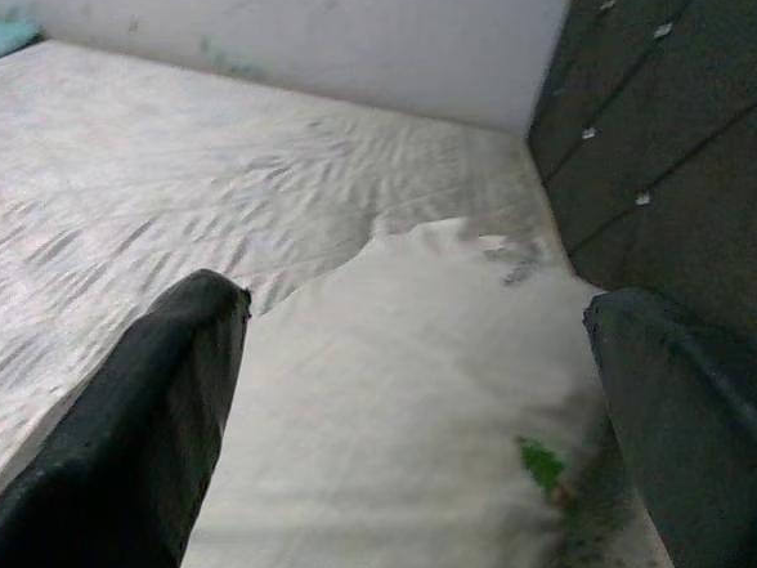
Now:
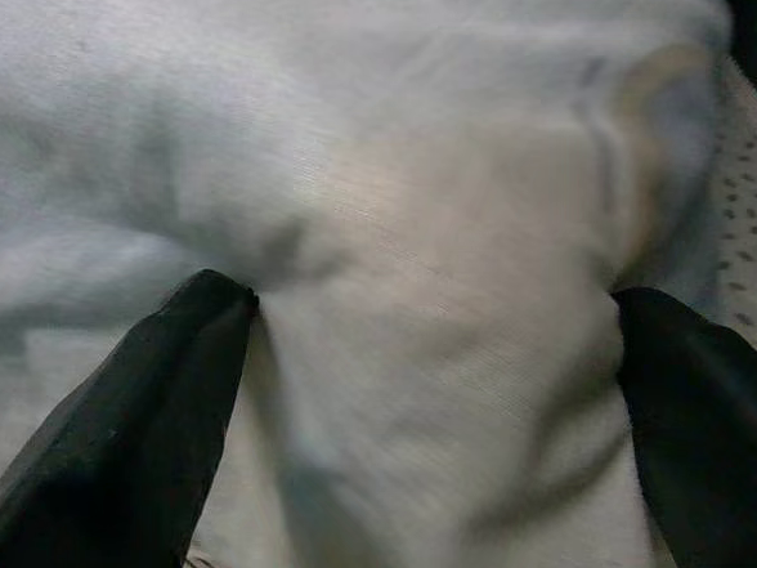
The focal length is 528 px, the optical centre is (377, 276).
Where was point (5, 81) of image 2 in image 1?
out of view
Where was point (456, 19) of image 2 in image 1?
out of view
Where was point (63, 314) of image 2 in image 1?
out of view
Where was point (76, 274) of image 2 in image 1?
out of view
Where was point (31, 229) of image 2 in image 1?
out of view
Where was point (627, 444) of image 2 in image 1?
out of view
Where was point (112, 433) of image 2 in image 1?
on the gripper
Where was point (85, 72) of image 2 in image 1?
out of view
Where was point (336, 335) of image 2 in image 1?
out of view
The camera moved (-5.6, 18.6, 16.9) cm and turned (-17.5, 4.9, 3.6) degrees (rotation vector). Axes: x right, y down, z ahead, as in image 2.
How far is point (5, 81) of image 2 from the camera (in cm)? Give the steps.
Match in image 1: out of view, so can't triangulate
Depth by eye ≈ 8.1 cm
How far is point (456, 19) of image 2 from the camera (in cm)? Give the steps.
Match in image 1: out of view, so can't triangulate
Depth by eye ≈ 8.5 cm
